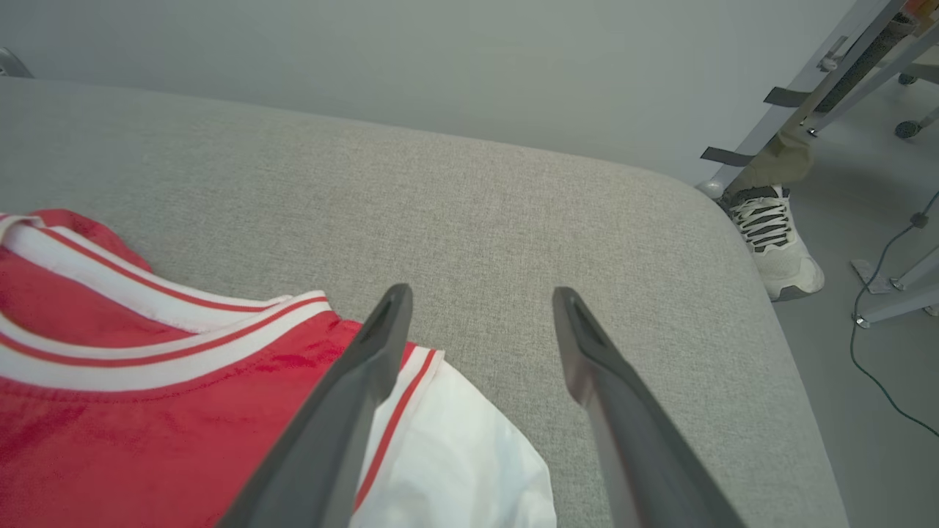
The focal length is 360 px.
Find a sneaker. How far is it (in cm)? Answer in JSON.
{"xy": [761, 215], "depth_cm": 63.0}
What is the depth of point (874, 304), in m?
0.74
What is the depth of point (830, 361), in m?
0.67
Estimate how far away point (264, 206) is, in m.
0.25
